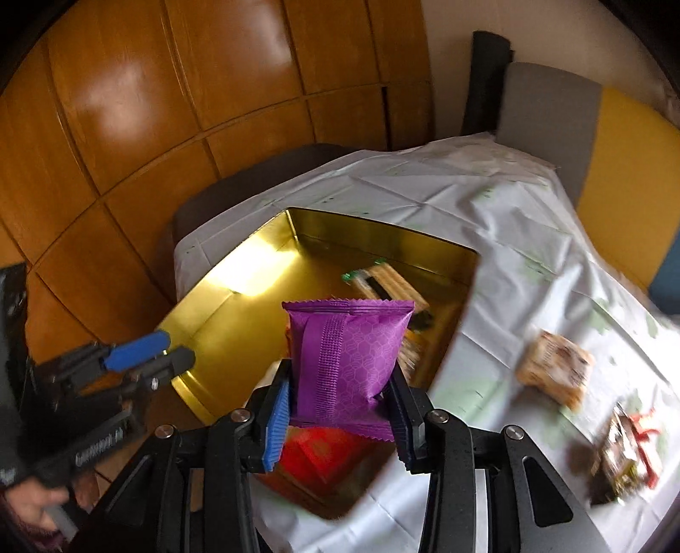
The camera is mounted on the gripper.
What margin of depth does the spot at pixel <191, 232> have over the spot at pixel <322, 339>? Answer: 39.4 cm
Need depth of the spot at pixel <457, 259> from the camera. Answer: 26.5 cm
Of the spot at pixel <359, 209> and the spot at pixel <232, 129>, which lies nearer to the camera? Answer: the spot at pixel <359, 209>
